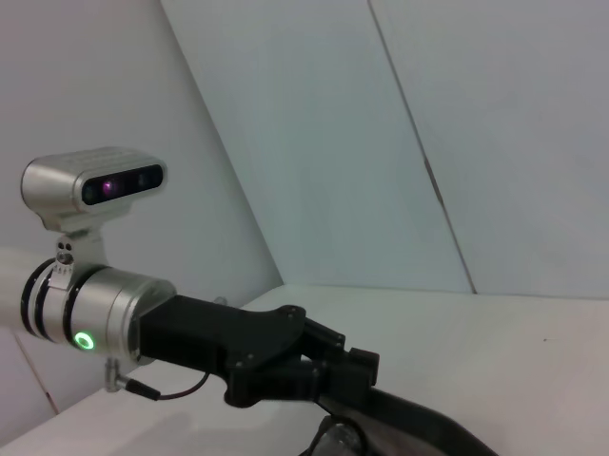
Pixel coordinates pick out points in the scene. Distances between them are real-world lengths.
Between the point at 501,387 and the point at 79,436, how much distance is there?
45.4 centimetres

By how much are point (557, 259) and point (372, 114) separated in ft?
0.780

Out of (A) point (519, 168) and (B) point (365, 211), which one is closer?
(A) point (519, 168)

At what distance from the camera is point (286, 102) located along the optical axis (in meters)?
0.729

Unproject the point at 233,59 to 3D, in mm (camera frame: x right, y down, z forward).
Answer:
(-105, -232, 784)

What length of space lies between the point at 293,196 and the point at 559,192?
39.6cm

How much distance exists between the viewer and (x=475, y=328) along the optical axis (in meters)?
0.537

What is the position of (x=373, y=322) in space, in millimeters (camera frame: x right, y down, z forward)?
(69, 103, 639)

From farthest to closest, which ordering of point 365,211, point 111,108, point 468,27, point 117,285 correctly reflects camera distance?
point 111,108, point 365,211, point 468,27, point 117,285

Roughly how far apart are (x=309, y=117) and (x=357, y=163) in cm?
8.9

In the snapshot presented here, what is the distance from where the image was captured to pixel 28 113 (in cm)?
77.3

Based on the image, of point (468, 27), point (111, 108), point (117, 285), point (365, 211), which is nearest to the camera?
point (117, 285)

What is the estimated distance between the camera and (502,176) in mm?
520

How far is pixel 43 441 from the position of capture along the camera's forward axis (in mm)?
652

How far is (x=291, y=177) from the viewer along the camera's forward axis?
31.01 inches

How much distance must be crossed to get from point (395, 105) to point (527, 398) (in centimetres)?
31.1

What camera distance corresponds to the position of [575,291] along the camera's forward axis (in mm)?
515

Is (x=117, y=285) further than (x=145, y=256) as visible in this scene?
No

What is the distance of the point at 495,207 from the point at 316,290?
352 millimetres

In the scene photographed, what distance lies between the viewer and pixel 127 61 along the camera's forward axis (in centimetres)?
85.8

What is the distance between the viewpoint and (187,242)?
892 mm

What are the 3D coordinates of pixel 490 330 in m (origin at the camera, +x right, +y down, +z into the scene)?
(0.162, 0.091, 0.523)

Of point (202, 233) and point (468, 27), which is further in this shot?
point (202, 233)
